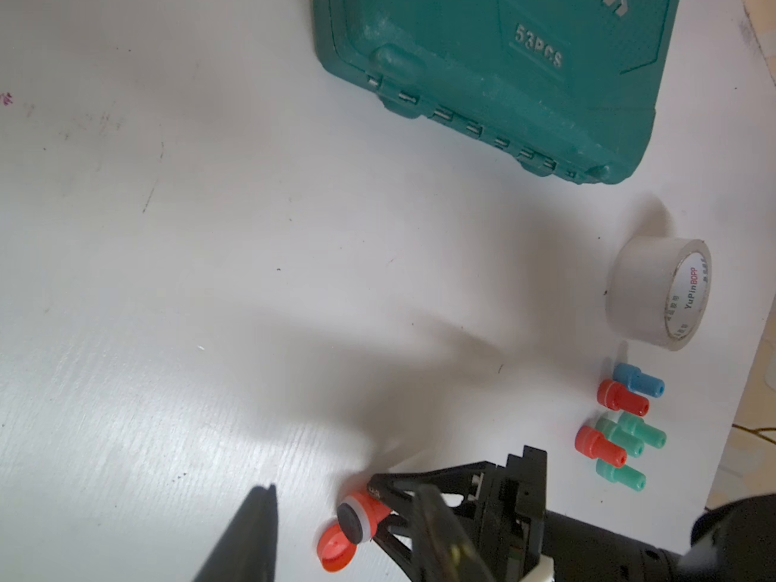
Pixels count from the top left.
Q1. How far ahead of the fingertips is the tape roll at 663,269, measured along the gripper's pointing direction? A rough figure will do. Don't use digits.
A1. Twenty-five centimetres

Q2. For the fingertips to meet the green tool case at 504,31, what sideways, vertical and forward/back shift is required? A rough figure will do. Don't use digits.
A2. Right by eight centimetres, then up by ten centimetres, then forward by seventeen centimetres

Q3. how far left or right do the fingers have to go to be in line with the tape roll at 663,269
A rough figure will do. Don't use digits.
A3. Right by twenty-eight centimetres

